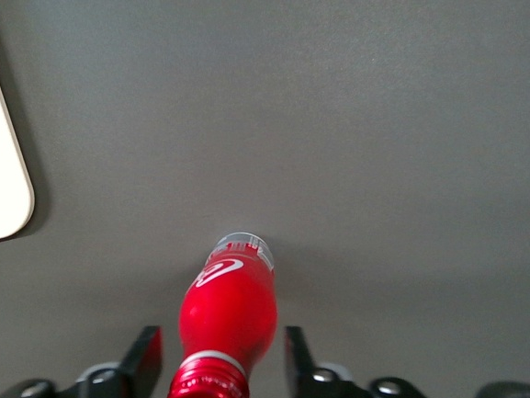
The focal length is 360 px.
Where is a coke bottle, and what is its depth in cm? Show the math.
Pixel: (227, 318)
Edges: (179, 331), (269, 346)
Size in pixels = √((269 − 179)² + (346 − 331)²) = 91 px
Actual size ≈ 4.0 cm
Depth = focal length × actual size ÷ size in pixels = 360 × 4.0 ÷ 91 = 15.8 cm
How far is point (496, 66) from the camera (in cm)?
26.0
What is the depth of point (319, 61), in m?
0.26
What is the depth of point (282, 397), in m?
0.30
